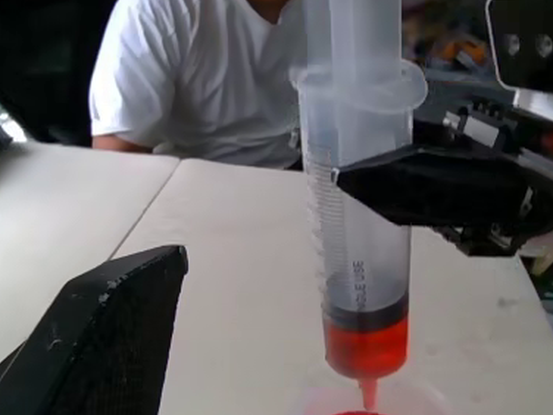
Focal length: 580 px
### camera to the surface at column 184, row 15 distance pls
92.2 centimetres from the camera.

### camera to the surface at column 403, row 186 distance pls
20.0 centimetres from the camera.

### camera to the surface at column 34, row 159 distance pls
69.0 centimetres from the camera.

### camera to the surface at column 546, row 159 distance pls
21.1 centimetres from the camera.

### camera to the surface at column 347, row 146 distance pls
19.9 centimetres from the camera.

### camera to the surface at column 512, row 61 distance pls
24.9 centimetres from the camera.

